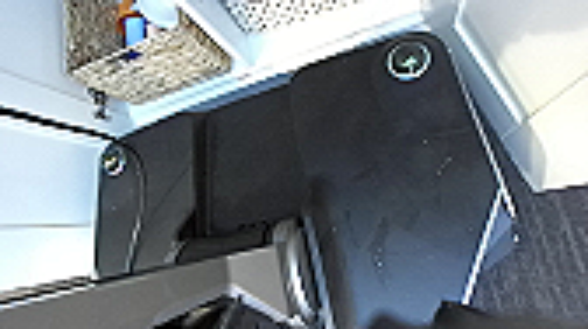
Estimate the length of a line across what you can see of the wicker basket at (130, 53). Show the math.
True size ≈ 35.6 cm
Endpoints: (67, 41), (225, 72)
Apparent size = sqrt((225 - 67)^2 + (72 - 41)^2) = 161 px
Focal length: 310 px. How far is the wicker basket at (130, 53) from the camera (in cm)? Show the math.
Distance from the camera = focal length * true size / apparent size = 310 * 35.6 / 161 = 68.5 cm
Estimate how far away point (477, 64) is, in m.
0.496
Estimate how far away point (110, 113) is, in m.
0.769
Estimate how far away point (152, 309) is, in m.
0.179
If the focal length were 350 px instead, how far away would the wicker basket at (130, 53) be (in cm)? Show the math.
Distance from the camera = focal length * true size / apparent size = 350 * 35.6 / 161 = 77.4 cm
